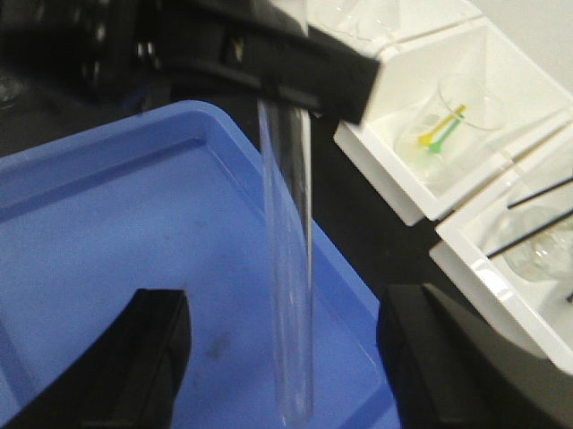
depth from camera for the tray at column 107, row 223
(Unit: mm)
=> I'd say 383 millimeters.
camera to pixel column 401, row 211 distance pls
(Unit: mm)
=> I'd estimate 447 millimeters.
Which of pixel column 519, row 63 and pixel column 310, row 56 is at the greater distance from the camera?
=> I'd go with pixel column 519, row 63.
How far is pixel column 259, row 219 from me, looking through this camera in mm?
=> Estimated at 420 millimeters.
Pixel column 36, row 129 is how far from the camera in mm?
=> Around 413 millimeters.
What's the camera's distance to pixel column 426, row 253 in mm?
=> 474 millimeters, roughly.
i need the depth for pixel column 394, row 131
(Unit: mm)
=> The camera is 527 millimeters from pixel column 394, row 131.
